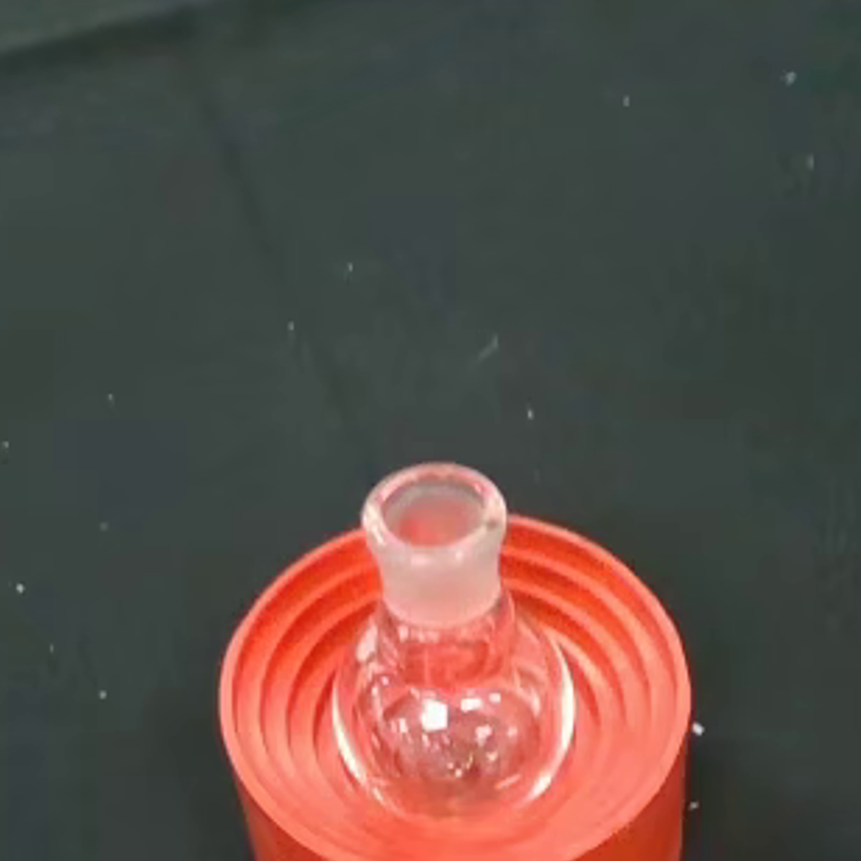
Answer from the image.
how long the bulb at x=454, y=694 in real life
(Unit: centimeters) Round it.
Approx. 7 cm
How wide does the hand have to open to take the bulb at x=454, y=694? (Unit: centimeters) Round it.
Approx. 4 cm
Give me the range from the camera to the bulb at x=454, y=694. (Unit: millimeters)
Approx. 330 mm
